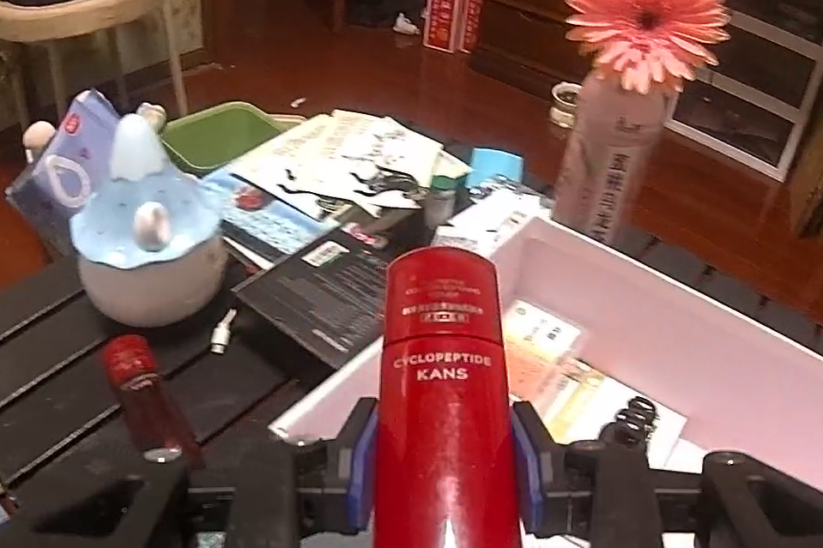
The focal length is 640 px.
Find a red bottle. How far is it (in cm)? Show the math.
Position in the image: (446, 415)
Endpoints: (377, 418), (511, 418)
Span in pixels = 511 − 377 = 134 px
Real span ≈ 2.8 cm
Depth = focal length × real span ÷ span in pixels = 640 × 2.8 ÷ 134 = 13.4 cm
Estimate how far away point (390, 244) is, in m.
0.510
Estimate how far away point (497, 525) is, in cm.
11.2
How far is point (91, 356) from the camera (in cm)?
39.1
